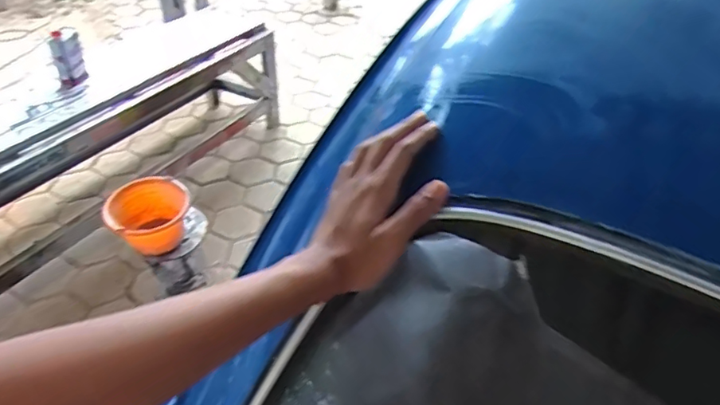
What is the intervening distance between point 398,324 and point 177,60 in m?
1.917

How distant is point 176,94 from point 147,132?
56.2cm

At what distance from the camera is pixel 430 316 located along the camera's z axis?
65.7 cm

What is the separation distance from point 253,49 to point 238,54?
0.248 feet

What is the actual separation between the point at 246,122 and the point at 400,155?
2.097 m

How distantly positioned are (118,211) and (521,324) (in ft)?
4.613

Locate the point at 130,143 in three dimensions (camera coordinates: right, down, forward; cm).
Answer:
(-103.9, -26.5, 244.5)

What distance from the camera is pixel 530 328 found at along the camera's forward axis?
674 mm

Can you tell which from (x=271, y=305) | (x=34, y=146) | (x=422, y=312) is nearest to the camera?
(x=271, y=305)

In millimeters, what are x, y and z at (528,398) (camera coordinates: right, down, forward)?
(213, 247, 683)

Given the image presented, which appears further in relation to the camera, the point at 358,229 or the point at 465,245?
the point at 465,245

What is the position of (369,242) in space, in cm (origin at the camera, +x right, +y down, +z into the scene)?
(0.8, 3.1, 41.6)

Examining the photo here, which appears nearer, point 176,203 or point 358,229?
point 358,229

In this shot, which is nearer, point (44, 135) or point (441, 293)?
point (441, 293)

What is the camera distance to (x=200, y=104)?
9.076ft

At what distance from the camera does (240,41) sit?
7.388 feet

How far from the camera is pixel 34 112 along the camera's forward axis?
1.747 m

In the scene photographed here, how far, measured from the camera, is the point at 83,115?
179.3 centimetres

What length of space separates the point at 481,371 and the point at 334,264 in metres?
0.368

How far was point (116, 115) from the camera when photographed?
5.991 ft

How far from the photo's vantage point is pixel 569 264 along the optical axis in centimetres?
69.7

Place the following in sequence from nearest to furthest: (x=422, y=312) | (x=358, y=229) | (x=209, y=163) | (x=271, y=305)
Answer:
(x=271, y=305), (x=358, y=229), (x=422, y=312), (x=209, y=163)

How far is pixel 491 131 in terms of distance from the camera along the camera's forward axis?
0.674 metres
